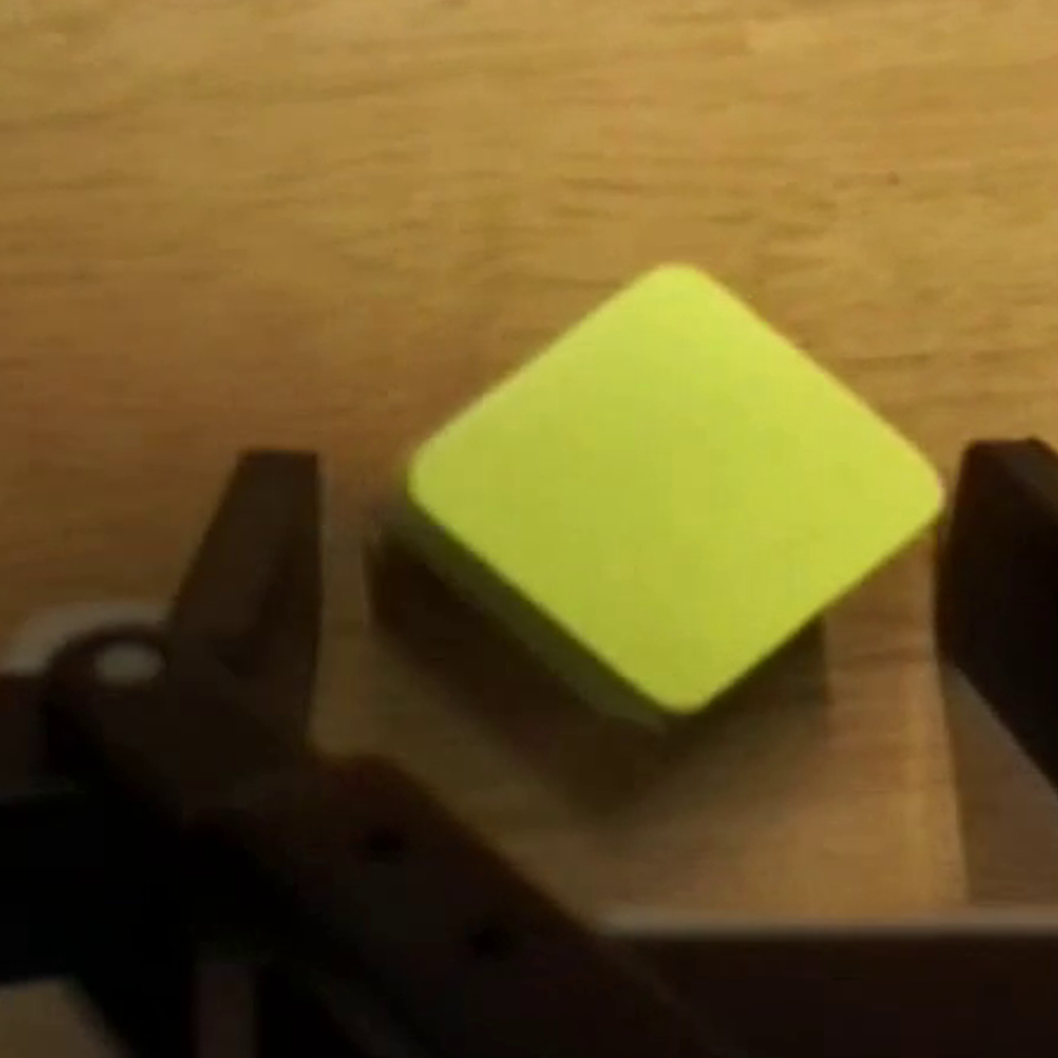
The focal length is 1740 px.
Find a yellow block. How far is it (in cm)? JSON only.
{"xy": [678, 488], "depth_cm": 16.4}
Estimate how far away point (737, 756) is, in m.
0.183
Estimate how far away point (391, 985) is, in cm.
8.3
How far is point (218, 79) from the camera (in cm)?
19.0
